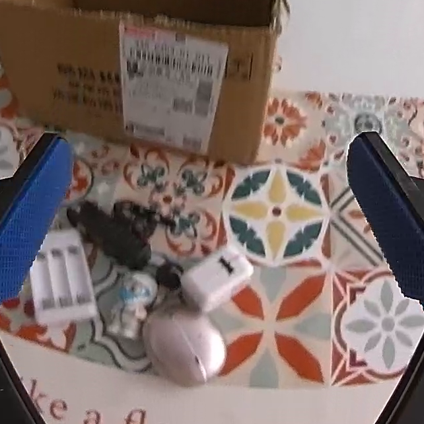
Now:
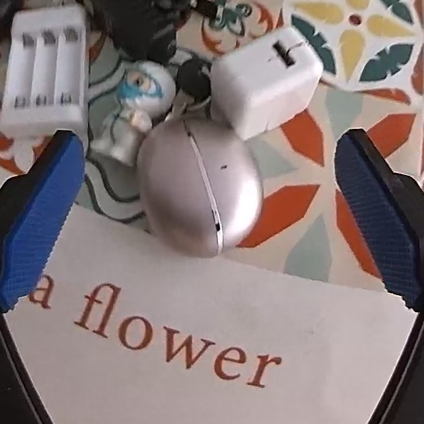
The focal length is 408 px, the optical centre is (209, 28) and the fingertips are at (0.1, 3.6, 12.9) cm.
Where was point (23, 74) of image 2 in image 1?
[43, 281]
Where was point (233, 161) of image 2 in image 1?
[203, 329]
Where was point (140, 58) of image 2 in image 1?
[127, 264]
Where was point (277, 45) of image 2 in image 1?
[221, 259]
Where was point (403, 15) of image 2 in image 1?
[314, 199]
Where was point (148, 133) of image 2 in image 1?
[146, 319]
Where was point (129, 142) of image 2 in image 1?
[134, 326]
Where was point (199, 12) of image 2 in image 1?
[161, 223]
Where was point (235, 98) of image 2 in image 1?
[199, 296]
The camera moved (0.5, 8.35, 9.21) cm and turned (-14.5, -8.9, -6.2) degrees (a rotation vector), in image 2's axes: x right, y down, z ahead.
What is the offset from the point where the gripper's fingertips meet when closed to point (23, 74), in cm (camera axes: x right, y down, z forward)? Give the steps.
Match in image 1: (43, 281)
Lens distortion: too large to triangulate
Estimated depth ≈ 21.2 cm
Right of the camera ≈ -10.5 cm
Down from the camera ≈ 2.6 cm
From the fingertips = (right, down, depth) - fingertips = (-10.5, 2.6, 21.2) - (0.1, 3.6, 12.9) = (-10.6, -1.0, 8.3) cm
Between the fingers? no
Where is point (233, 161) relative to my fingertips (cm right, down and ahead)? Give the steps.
Match in image 1: (203, 329)
Lens distortion: too large to triangulate
Estimated depth ≈ 16.1 cm
Right of the camera ≈ 1.0 cm
Down from the camera ≈ 5.5 cm
From the fingertips = (right, down, depth) - fingertips = (1.0, 5.5, 16.1) - (0.1, 3.6, 12.9) = (0.9, 1.9, 3.2) cm
Between the fingers? no
